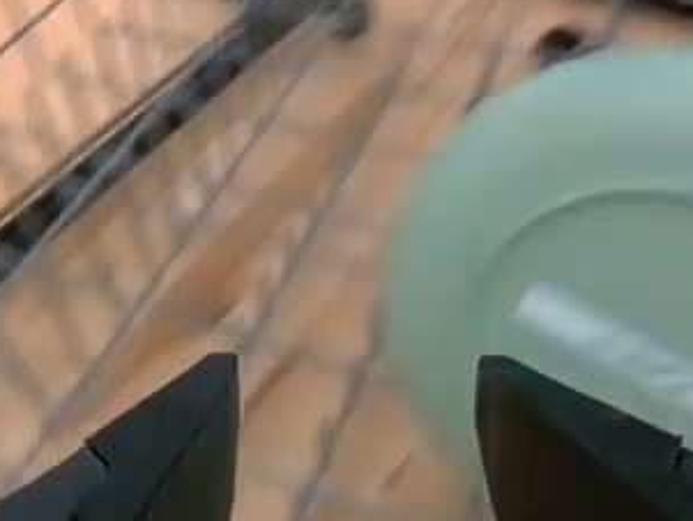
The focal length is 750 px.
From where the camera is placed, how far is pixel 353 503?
14.67 inches

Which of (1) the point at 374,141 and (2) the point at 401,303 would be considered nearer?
(2) the point at 401,303

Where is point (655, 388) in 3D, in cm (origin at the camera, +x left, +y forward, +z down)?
(-10.3, 25.7, 4.3)

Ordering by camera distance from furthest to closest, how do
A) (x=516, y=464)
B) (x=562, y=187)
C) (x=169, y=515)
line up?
(x=562, y=187), (x=516, y=464), (x=169, y=515)

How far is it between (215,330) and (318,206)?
0.121m

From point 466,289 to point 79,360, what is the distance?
0.850 feet

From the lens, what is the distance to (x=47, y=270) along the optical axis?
0.476 meters

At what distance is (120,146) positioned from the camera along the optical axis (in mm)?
539

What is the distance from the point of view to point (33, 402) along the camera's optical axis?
1.348 feet

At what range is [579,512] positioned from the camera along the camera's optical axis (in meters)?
0.077

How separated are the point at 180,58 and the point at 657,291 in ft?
1.570

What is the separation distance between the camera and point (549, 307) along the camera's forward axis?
0.264 m

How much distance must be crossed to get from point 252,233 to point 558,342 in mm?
272

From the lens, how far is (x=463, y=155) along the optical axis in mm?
270

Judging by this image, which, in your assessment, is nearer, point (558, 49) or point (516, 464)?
point (516, 464)

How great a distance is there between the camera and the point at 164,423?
0.079 metres

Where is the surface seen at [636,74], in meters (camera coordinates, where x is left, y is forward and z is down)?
(-0.093, 0.247, -0.060)

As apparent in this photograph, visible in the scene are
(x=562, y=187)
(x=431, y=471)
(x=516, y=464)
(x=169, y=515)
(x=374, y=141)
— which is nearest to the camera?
(x=169, y=515)

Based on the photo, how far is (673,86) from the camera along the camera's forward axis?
242 millimetres

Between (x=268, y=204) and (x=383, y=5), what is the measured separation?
26.9 cm

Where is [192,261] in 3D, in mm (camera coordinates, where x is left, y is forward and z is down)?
(101, 480, 1)
